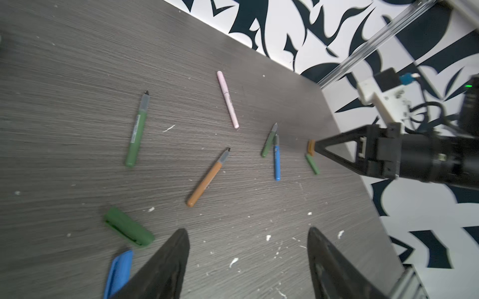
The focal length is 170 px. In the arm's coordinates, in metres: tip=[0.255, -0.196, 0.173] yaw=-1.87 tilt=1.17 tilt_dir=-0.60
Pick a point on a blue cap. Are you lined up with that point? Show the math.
Blue cap: at (119, 272)
Going straight down, the gripper lands at: (169, 254)
Gap right in the picture ≈ -0.047 m
Gap up in the picture ≈ -0.015 m
Picture right, in the arm's axes = (cos(yaw), sin(yaw)) = (cos(-1.87), sin(-1.87)) = (-0.295, -0.956)
Picture up, in the arm's axes = (-sin(yaw), cos(yaw)) = (0.956, -0.295)
Move = gap right × picture right + gap up × picture up = -0.047 × (-0.295, -0.956) + (-0.015) × (0.956, -0.295) = (0.000, 0.049) m
Target = tip + move = (0.255, -0.196) + (0.000, 0.049) = (0.255, -0.147) m
Distance to move = √(0.000² + 0.049²) = 0.049 m
Lined up (within 0.02 m)? 0.049 ≥ 0.02, so no
